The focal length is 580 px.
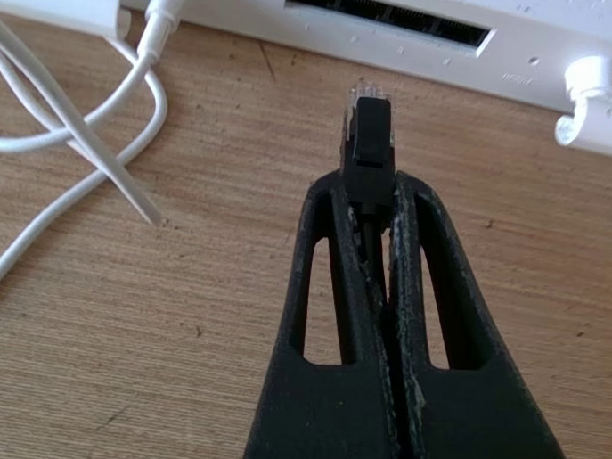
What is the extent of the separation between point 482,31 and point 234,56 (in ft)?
0.230

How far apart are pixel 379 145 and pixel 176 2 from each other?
0.062 m

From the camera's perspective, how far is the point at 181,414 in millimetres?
130

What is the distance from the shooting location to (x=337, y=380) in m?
0.082

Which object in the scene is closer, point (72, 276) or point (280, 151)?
point (72, 276)

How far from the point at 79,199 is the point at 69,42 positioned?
48 millimetres

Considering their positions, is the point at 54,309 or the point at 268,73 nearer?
the point at 54,309

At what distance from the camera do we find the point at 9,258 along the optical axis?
0.437 ft

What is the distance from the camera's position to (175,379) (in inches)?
5.21

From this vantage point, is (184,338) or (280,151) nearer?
(184,338)

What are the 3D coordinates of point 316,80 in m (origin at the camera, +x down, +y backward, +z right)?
(-0.044, -0.167, 0.003)

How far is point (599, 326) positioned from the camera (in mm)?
156

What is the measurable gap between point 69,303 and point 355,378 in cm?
8.1

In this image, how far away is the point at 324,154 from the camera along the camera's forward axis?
6.26 inches

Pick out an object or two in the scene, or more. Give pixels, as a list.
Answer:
- thick black ethernet cable (369, 147)

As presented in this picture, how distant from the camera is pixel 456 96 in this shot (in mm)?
174

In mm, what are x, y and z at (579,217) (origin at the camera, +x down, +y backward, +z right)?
(-4, -167, 80)

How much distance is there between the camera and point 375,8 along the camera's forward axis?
15.6 cm
